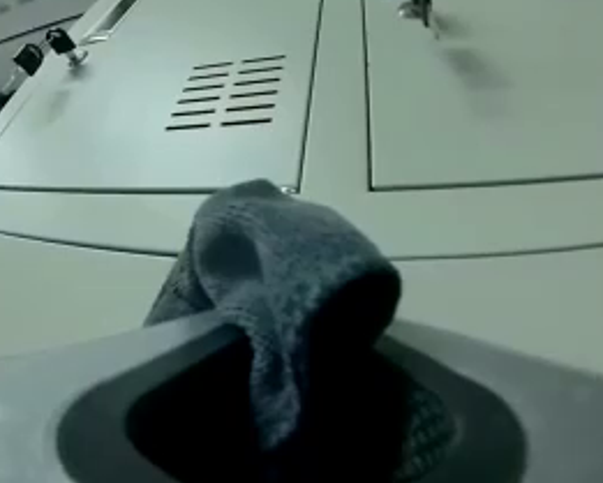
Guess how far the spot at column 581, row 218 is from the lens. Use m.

0.121 m

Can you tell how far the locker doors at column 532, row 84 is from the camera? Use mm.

151 mm

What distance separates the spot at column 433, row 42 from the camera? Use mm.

177 mm

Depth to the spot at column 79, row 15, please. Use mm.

1279 mm

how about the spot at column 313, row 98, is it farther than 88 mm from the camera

yes

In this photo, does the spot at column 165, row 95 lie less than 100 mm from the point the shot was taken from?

no

